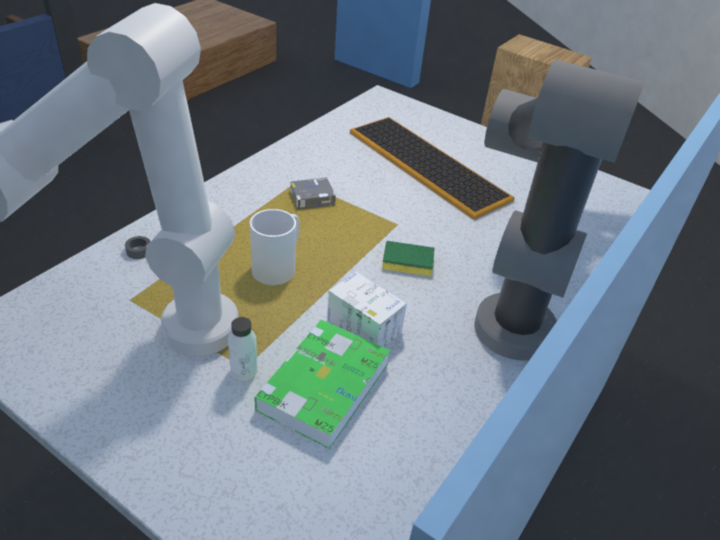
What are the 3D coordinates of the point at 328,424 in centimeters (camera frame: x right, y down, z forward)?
(-4.5, 22.2, 95.1)

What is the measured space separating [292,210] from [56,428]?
25.20 inches

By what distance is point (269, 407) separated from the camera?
3.208ft

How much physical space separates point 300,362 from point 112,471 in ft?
1.005

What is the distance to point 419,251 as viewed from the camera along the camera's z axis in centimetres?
128.3

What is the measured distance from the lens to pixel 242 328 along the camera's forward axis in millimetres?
980

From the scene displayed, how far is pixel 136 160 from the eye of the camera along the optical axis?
2.708 metres

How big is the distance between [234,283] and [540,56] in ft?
5.108

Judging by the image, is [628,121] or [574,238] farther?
[574,238]

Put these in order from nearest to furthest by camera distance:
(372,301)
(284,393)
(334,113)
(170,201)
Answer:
1. (170,201)
2. (284,393)
3. (372,301)
4. (334,113)

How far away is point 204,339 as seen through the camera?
1.054 m

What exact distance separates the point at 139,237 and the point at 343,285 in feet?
1.395

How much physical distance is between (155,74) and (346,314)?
506 millimetres

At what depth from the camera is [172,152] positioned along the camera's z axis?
86.2cm

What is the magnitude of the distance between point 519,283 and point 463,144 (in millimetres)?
694

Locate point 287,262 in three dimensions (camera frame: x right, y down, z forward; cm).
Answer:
(-13.1, -1.4, 119.3)

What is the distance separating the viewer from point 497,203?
4.748 ft

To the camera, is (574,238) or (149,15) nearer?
(149,15)

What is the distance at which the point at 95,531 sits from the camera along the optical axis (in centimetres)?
152.5

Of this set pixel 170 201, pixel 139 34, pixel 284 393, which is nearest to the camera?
pixel 139 34

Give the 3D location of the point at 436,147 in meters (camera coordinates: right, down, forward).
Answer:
(0.186, -0.300, 1.614)

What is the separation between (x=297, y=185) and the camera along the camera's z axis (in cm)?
141.7

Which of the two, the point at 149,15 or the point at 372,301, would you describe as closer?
the point at 149,15
